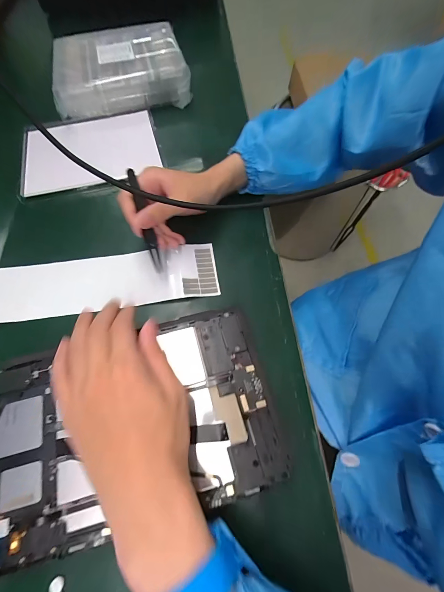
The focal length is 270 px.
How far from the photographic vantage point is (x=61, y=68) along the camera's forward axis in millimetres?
417

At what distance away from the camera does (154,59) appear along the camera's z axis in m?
0.441

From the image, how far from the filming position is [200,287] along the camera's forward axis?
315 mm

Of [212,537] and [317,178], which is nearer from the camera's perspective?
[212,537]

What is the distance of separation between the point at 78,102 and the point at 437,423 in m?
0.611

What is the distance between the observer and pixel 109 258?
32.9cm

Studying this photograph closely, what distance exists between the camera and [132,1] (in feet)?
1.850

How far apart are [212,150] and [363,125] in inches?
8.64

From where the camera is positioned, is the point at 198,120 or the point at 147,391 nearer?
the point at 147,391

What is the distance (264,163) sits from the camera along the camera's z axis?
32.5cm

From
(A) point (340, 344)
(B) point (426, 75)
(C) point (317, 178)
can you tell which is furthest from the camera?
(A) point (340, 344)

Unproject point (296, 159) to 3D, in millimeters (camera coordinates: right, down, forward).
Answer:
(91, -171, 340)

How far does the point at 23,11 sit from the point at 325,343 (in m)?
1.032

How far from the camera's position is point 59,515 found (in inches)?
8.08

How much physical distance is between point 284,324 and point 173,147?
1.052ft

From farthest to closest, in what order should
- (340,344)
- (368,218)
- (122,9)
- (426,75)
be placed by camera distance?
(368,218)
(122,9)
(340,344)
(426,75)

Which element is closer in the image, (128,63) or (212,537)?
(212,537)

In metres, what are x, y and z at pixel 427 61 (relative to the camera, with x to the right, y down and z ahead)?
(0.194, -0.225, 0.265)

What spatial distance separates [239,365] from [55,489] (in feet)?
0.580

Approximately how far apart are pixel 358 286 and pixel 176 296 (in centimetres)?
28.3

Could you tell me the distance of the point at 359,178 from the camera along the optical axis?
19.7 centimetres

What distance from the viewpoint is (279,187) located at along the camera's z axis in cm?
35.4

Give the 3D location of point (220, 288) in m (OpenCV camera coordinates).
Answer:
(-0.004, -0.010, 0.321)
